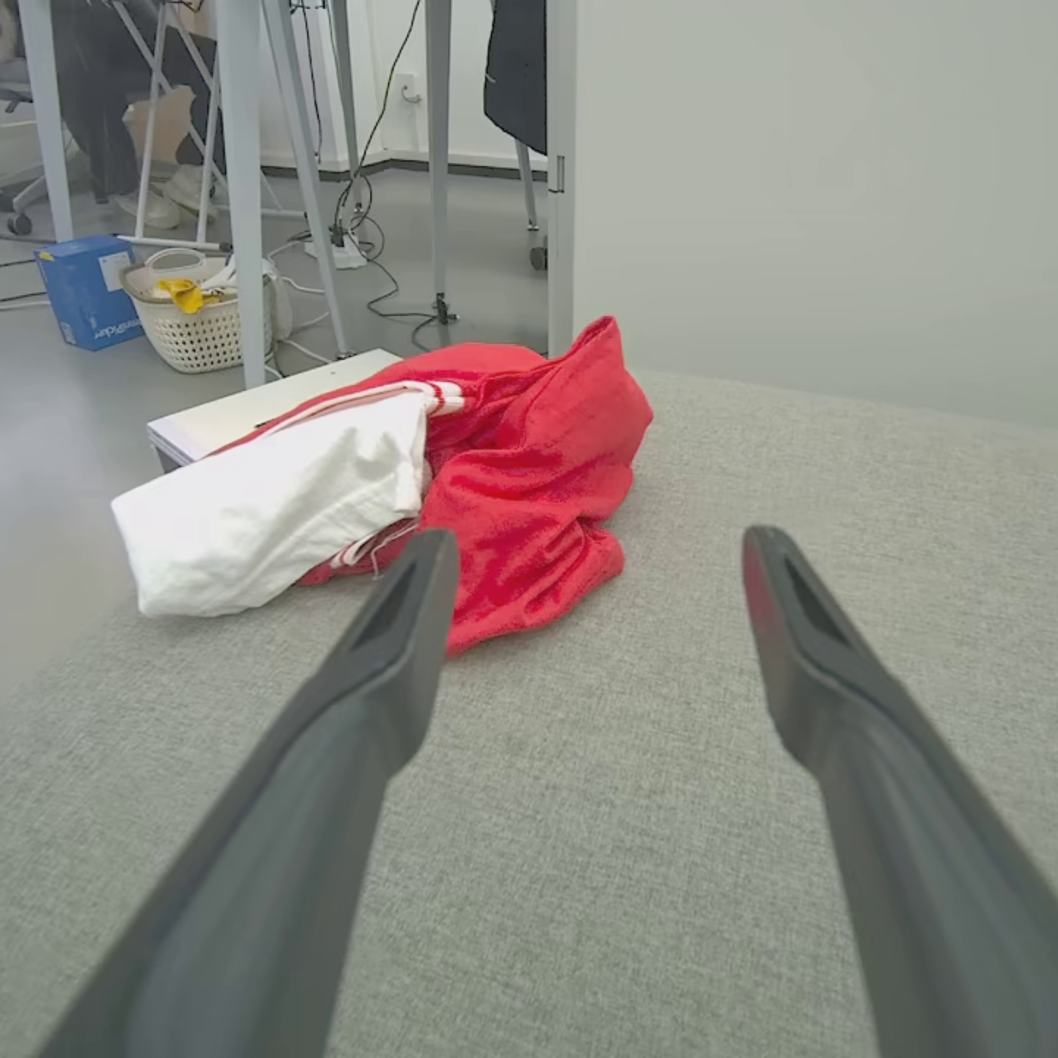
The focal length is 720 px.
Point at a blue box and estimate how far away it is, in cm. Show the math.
Location: (84, 262)
Endpoints: (80, 238), (107, 346)
Size in pixels = √((107 − 80)² + (346 − 238)²) = 111 px
Physical size ≈ 19.4 cm
Distance = focal length × physical size / size in pixels = 720 × 19.4 / 111 = 125.8 cm
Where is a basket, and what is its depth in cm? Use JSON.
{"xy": [196, 340], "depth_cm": 119.4}
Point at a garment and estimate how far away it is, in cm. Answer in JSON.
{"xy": [535, 443], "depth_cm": 27.0}
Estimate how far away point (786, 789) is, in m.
0.22
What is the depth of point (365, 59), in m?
2.44
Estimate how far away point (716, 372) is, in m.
0.71
